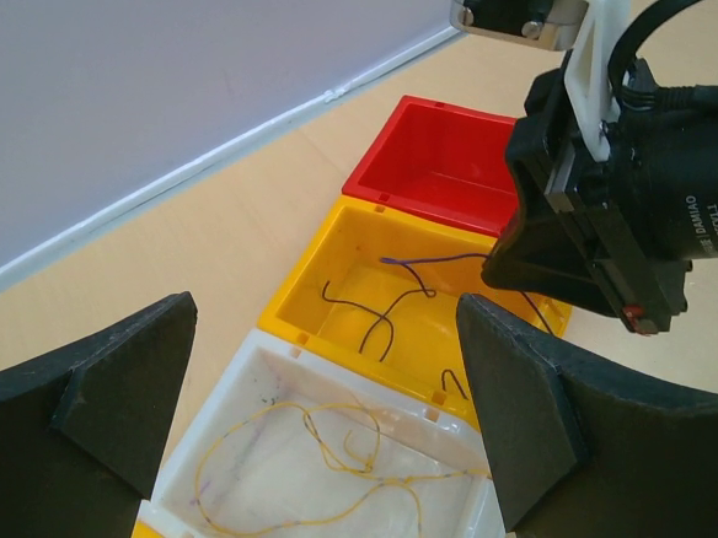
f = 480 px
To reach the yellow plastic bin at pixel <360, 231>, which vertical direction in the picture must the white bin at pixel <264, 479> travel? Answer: up
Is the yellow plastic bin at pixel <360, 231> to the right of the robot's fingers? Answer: yes
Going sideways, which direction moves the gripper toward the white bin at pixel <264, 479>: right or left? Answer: left
